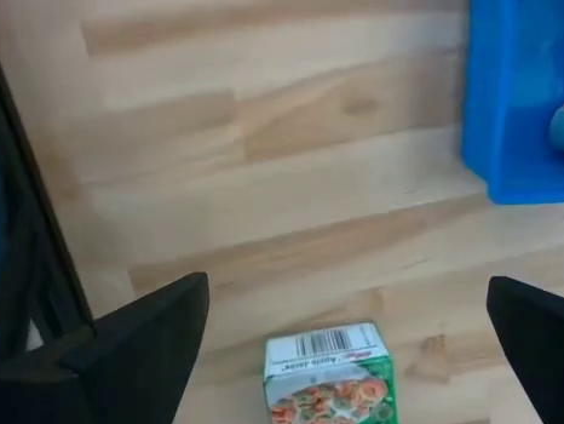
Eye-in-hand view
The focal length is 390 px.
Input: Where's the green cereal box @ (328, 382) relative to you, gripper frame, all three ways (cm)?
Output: 0.2 left, 10.5 down and 8.0 forward
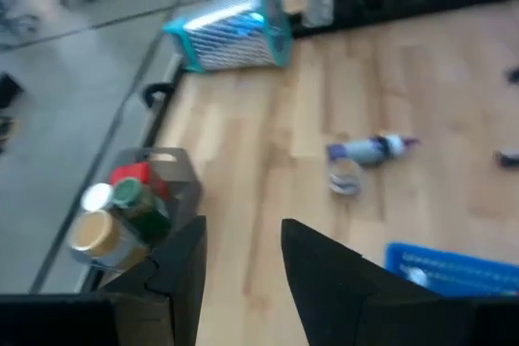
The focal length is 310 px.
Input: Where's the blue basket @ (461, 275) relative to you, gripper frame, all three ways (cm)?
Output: 22.9 right, 13.8 down and 15.4 forward
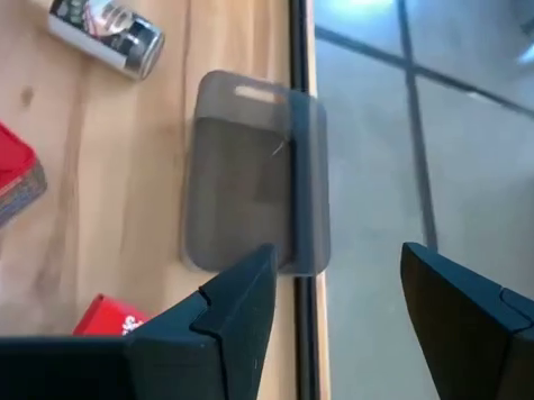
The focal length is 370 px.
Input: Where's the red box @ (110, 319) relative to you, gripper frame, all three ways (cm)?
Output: 13.6 left, 9.3 down and 9.0 forward
